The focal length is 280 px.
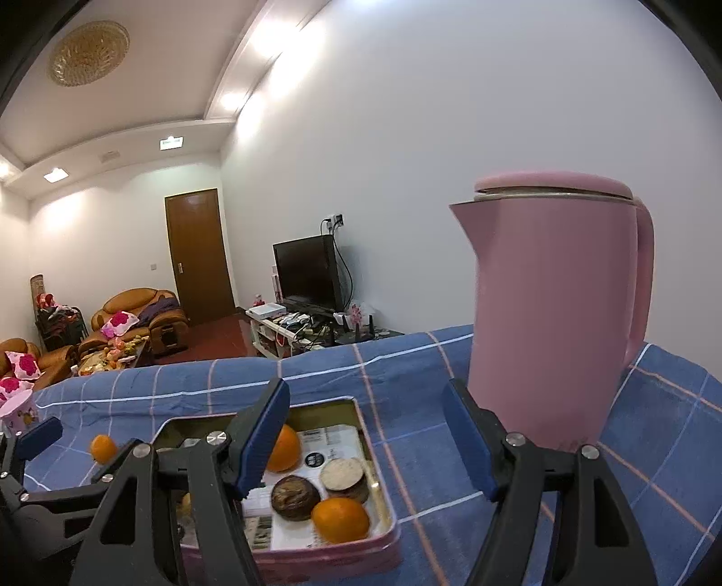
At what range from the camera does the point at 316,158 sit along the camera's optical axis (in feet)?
5.418

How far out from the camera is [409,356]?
29.7cm

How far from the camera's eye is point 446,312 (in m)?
1.194

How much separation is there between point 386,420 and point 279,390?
0.608 feet

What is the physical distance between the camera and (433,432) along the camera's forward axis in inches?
9.62

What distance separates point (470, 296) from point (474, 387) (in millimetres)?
934

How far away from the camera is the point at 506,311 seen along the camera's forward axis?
15.4 cm

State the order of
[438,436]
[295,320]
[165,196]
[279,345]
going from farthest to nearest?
[165,196] → [279,345] → [295,320] → [438,436]

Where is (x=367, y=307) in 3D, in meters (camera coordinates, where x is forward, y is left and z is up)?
(1.590, -0.023, 0.018)

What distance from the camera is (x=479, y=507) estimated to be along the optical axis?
15.1cm

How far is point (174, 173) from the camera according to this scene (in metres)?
3.225

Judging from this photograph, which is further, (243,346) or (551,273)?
(243,346)

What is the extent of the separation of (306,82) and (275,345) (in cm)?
204.9

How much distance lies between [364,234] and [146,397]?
1361 mm

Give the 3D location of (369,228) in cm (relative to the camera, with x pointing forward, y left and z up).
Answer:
(144.1, -2.9, 43.7)

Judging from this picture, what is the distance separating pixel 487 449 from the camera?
71mm

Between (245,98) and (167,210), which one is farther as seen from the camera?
(167,210)

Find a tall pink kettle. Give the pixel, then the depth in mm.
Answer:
(550, 316), 127 mm
